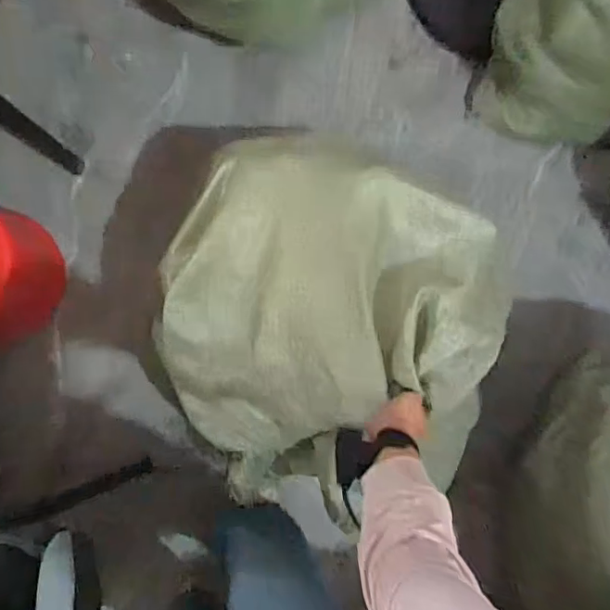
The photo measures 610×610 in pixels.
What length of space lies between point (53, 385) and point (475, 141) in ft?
3.54

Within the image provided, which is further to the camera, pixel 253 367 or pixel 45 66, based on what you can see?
pixel 45 66

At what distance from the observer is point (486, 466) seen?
1197 mm

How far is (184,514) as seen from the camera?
121.0 centimetres

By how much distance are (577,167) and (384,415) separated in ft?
2.90

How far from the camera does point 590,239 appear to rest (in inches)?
52.76

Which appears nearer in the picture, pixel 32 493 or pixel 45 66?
pixel 32 493

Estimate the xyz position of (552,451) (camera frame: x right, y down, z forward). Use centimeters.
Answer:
(45.6, 27.0, 104.2)

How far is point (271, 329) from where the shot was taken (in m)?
0.86

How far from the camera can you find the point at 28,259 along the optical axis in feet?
3.47

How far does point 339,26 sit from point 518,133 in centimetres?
47.4

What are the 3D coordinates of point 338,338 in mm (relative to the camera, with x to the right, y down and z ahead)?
(47, 47, 791)

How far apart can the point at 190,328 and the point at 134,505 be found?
489mm

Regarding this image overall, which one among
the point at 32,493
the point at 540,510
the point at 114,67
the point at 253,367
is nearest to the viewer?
the point at 253,367

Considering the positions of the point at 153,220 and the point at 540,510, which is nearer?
the point at 540,510

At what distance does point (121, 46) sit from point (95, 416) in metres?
0.80

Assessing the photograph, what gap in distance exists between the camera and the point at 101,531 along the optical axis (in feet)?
3.75

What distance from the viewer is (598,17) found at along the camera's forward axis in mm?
1082

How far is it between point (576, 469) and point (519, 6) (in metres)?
0.89

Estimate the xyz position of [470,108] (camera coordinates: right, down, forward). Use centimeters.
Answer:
(37.9, -44.9, 129.2)

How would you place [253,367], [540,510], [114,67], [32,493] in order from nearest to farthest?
[253,367] < [540,510] < [32,493] < [114,67]

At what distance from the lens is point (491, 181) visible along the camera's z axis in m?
1.36

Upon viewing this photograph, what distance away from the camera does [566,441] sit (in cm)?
101.6
